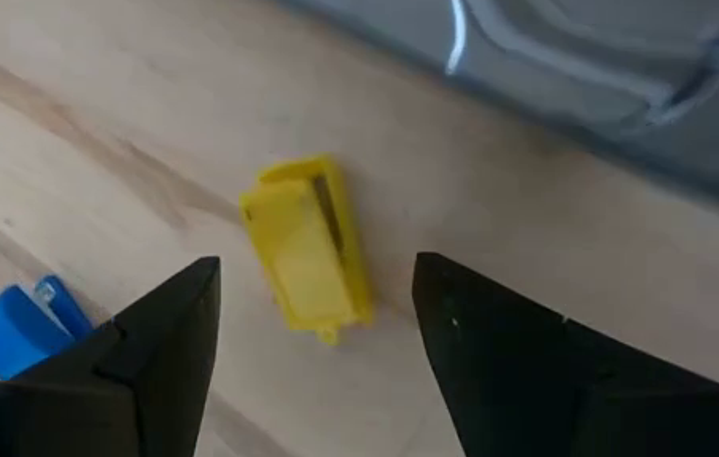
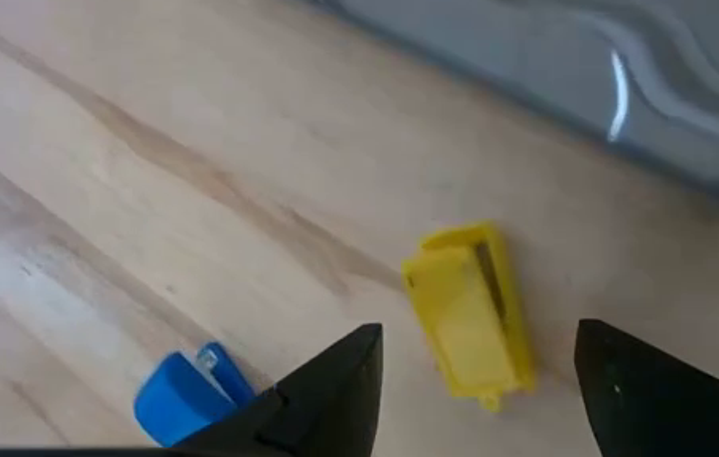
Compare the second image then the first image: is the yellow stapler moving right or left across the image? Left
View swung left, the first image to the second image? Yes
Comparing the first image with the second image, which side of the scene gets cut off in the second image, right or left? Right
